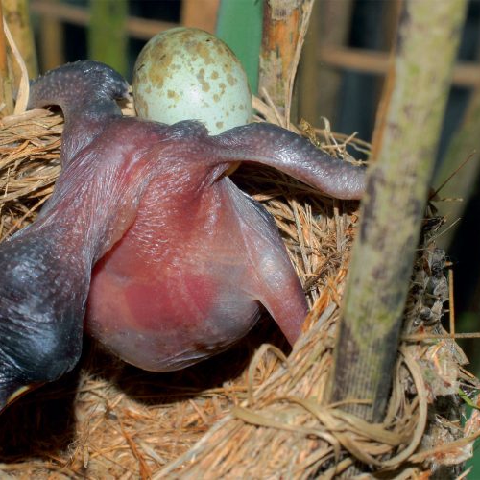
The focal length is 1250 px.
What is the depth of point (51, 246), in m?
0.14
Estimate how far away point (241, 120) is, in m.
0.15
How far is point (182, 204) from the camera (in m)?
0.15
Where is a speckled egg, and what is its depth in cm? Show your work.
Position in the image: (191, 81)
Endpoints: (137, 60), (252, 106)
Size in the image = sqrt((252 - 137)^2 + (106 - 60)^2) = 124 px
True size ≈ 1.5 cm
Distance = focal length * true size / size in the image = 1250 * 1.5 / 124 = 15.1 cm
